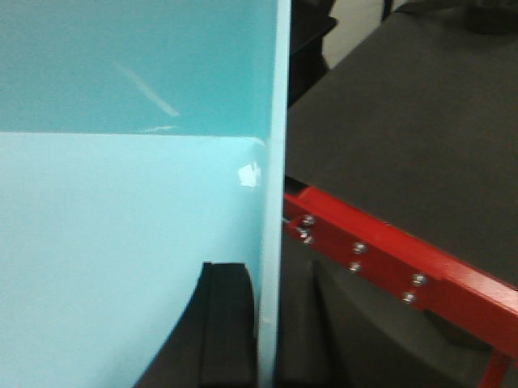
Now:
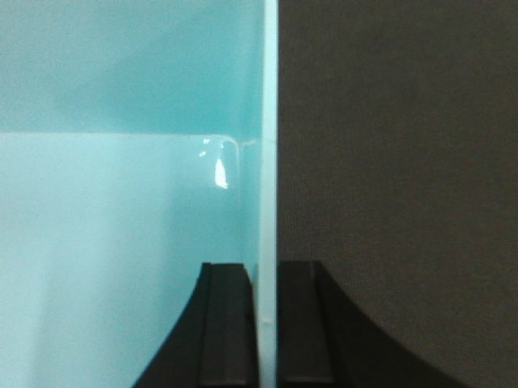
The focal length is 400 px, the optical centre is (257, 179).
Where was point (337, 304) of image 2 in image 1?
on the gripper
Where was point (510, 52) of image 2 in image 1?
[464, 183]
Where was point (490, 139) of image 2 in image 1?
[443, 239]
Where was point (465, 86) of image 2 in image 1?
[430, 204]
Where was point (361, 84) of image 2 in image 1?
[360, 198]
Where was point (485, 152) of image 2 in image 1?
[439, 247]
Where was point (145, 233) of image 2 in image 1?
hidden
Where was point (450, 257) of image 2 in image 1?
[409, 311]
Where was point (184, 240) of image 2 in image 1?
hidden
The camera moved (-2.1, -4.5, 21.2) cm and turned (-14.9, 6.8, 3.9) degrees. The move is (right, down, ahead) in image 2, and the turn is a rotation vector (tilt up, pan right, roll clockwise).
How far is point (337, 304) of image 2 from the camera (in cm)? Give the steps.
Match in image 1: it moves with the camera, so can't triangulate
Estimated depth ≈ 9.2 cm
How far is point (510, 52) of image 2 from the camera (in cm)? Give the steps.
Match in image 1: (464, 183)
Lens distortion: small
Corrected for the turn = (464, 183) rotated by (14.9, -6.8, -3.9) degrees = (409, 67)
Parallax in x = 409 - 510 = -101 px
Pixels from centre = 409 - 257 = 152 px
Depth = (focal length * move right - pixels from centre * move ahead) / parallax = (400 * (-2.1) - 152 * 21.2) / (-101) = (-840 - 3222.4) / (-101) = -4062.4 / (-101) = 40.2 cm
